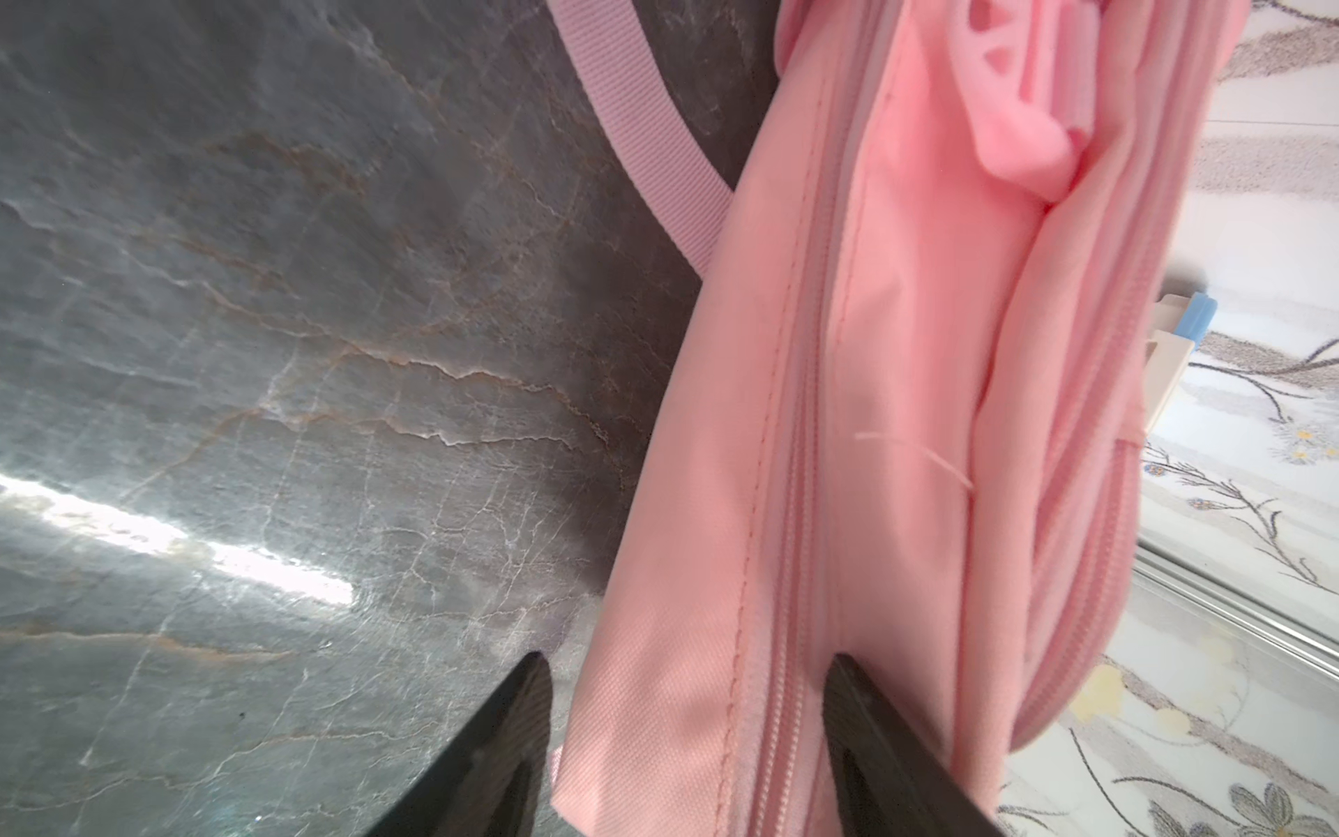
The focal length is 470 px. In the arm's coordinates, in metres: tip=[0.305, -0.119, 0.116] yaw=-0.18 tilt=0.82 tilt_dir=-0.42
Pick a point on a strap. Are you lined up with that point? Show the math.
Strap: pixel (685, 193)
Spot straight below the gripper: (681, 679)
Error right in the image ≈ 0.103 m
Error up in the image ≈ 0.053 m
Image right, in the arm's axes = (cos(yaw), sin(yaw)) = (cos(-0.18), sin(-0.18)) = (0.984, -0.179)
Image up, in the arm's axes = (-sin(yaw), cos(yaw)) = (0.179, 0.984)
Move = error right · image right + error up · image up = 0.103 · (0.984, -0.179) + 0.053 · (0.179, 0.984) = (0.111, 0.034) m
New position = tip + move = (0.305, -0.119) + (0.111, 0.034) = (0.416, -0.085) m
Length of the move = √(0.111² + 0.034²) = 0.116 m
Lined up (within 0.02 m)? 0.116 ≥ 0.02, so no
